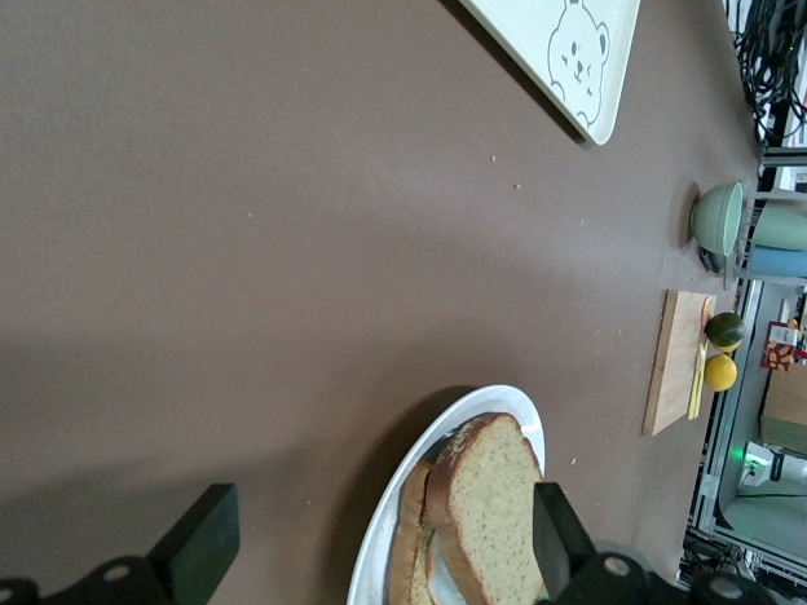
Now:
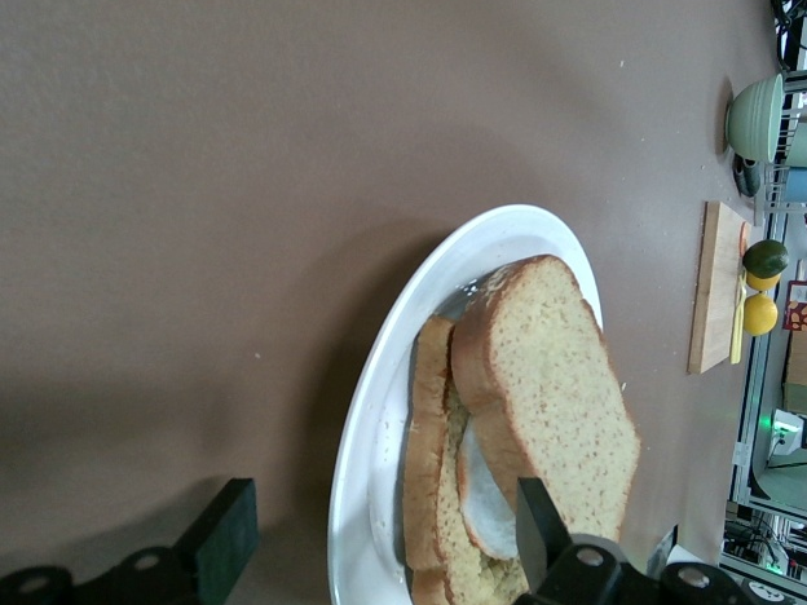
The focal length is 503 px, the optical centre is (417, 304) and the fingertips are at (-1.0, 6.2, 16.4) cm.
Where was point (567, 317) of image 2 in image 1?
[509, 456]
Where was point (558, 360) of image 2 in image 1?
[498, 490]
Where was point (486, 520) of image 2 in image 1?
[444, 591]
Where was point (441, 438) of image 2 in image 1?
[417, 541]
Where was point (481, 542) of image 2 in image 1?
out of view
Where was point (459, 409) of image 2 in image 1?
[430, 523]
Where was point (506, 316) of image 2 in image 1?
[463, 469]
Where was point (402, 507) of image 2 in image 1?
[389, 582]
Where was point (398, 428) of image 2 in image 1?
[390, 530]
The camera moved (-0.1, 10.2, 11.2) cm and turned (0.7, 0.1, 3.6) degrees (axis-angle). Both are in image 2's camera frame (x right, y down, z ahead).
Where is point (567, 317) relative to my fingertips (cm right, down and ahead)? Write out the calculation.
Same point in image 1: (509, 456)
Lens distortion: small
Without the rotation = (509, 456) rotated by (-0.7, -0.1, -3.6) degrees = (518, 457)
Disparity in y = 457 − 317 = 140 px
Pixels from centre = 457 − 304 = 153 px
Depth = (focal length × move down − pixels from centre × move ahead) ÷ disparity = (503 × 10.2 − 153 × 11.2) ÷ 140 = (5130.6 − 1713.6) ÷ 140 = 3417 ÷ 140 = 24.4 cm
Right of the camera = (x − centre x) × depth ÷ focal length = (567 − 417) × 24.4 ÷ 503 = 7.3 cm
Down from the camera = (y − centre y) × depth ÷ focal length = (317 − 304) × 24.4 ÷ 503 = 0.6 cm
From the fingertips = (right, down, depth) − fingertips = (7.3, 0.6, 24.4) − (-1.0, 6.2, 16.4) = (8.3, -5.6, 8.0) cm
Between the fingers? no
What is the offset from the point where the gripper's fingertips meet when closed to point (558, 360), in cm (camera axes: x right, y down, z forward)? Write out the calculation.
Same point in image 1: (498, 490)
Lens distortion: small
Without the rotation = (498, 490) rotated by (-0.7, -0.1, -3.6) degrees = (509, 491)
Disparity in y = 491 − 360 = 131 px
Pixels from centre = 491 − 304 = 187 px
Depth = (focal length × move down − pixels from centre × move ahead) ÷ disparity = (503 × 10.2 − 187 × 11.2) ÷ 131 = (5130.6 − 2094.4) ÷ 131 = 3036.2 ÷ 131 = 23.2 cm
Right of the camera = (x − centre x) × depth ÷ focal length = (558 − 417) × 23.2 ÷ 503 = 6.5 cm
Down from the camera = (y − centre y) × depth ÷ focal length = (360 − 304) × 23.2 ÷ 503 = 2.6 cm
From the fingertips = (right, down, depth) − fingertips = (6.5, 2.6, 23.2) − (-1.0, 6.2, 16.4) = (7.5, -3.6, 6.8) cm
Between the fingers? no
